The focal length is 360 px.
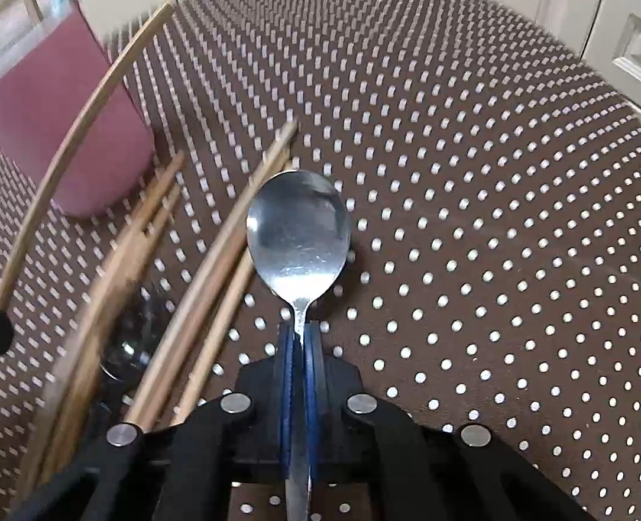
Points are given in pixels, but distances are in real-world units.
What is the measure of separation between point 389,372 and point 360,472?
0.08 meters

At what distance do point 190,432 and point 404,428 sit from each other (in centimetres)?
4.6

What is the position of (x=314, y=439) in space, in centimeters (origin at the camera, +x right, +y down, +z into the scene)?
(-0.1, 4.0, 7.4)

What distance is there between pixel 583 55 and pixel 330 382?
55.4 centimetres

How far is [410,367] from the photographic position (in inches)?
5.86

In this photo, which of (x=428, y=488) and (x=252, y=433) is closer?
(x=428, y=488)

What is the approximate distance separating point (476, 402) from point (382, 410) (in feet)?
0.28

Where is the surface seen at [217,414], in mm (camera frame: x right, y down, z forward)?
(-23, 35, 76)

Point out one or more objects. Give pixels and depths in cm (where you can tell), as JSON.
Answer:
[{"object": "metal spoon", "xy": [299, 232], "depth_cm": 13.8}, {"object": "round table", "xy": [473, 172]}, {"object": "cup", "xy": [60, 113]}, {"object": "dark fork", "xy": [130, 332]}, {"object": "lifted chopstick", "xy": [77, 143]}]

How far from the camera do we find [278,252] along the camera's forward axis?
0.450 ft

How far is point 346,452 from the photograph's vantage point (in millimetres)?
71

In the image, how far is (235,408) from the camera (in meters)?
0.08

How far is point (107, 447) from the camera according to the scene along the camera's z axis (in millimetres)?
61

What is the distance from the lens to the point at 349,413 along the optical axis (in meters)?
0.08

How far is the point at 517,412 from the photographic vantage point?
133mm

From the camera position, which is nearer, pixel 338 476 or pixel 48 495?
pixel 48 495

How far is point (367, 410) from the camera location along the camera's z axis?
0.258 feet
